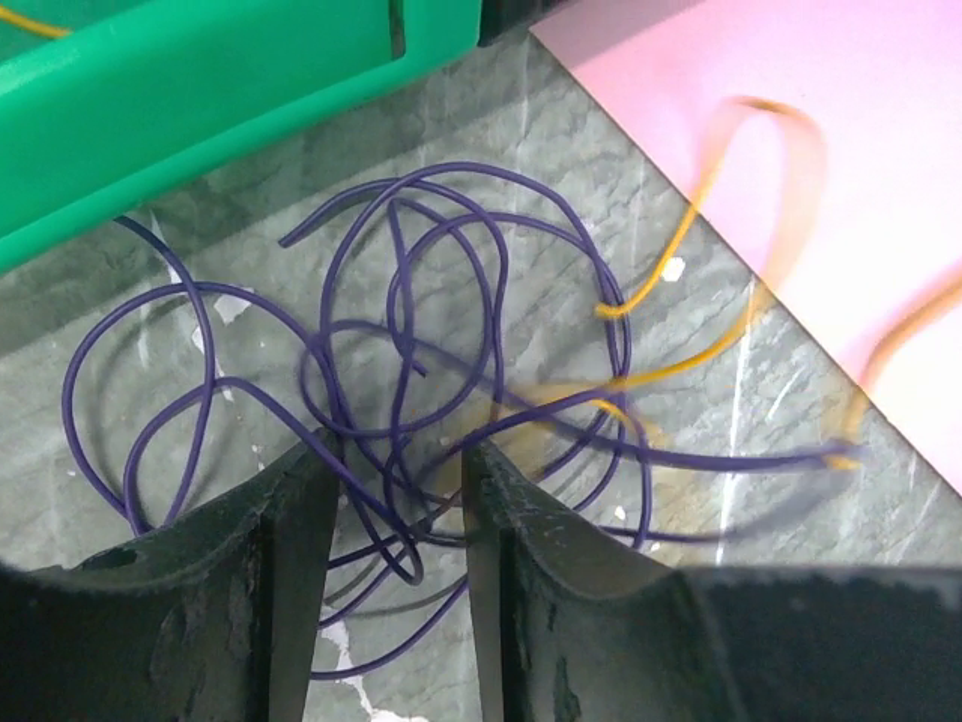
The side offset from the fingertips to the pink clipboard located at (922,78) works out to 15 cm to the right.
The image puts the pink clipboard at a depth of 18 cm.
